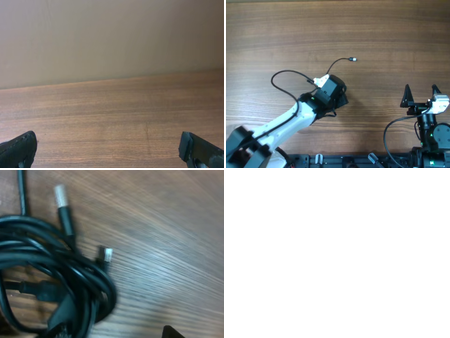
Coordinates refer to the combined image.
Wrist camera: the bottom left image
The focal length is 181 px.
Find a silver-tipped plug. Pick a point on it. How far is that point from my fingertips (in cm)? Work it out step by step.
Where the fingertips would meet: at (115, 333), depth ≈ 9.5 cm
Silver-tipped plug: at (60, 195), depth ≈ 10.8 cm
Forward = object depth − fingertip depth = 10.8 − 9.5 = 1.3 cm
Right of the fingertips ≈ -3.4 cm
Down from the fingertips ≈ -7.9 cm
Total distance = √(forward² + right² + down²) = √(1.3² + (-3.4)² + (-7.9)²) = 8.7 cm
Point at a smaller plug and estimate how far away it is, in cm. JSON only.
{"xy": [105, 254], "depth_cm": 13.0}
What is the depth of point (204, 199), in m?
0.160
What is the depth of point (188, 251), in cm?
16.7
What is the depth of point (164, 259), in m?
0.157
